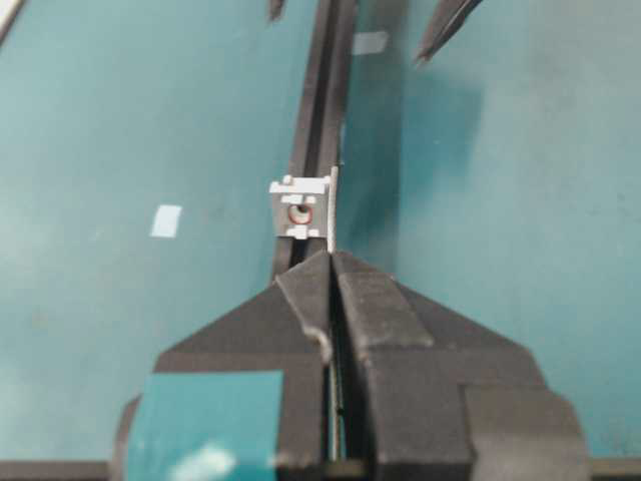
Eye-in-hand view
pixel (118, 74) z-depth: 14in
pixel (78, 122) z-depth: 13in
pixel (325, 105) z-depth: 11in
